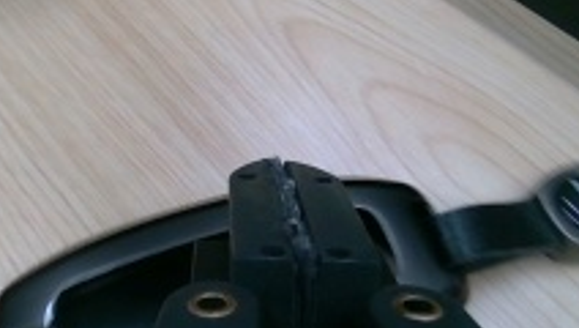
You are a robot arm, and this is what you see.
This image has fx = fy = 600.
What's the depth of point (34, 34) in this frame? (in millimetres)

I'd estimate 158 millimetres.

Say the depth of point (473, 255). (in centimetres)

About 11.5 centimetres.

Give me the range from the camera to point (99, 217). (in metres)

Close to 0.129 metres.

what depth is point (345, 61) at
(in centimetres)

It's about 16.1 centimetres away.

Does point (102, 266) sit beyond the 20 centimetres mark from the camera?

No

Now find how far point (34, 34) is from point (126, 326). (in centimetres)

Approximately 10.1 centimetres.

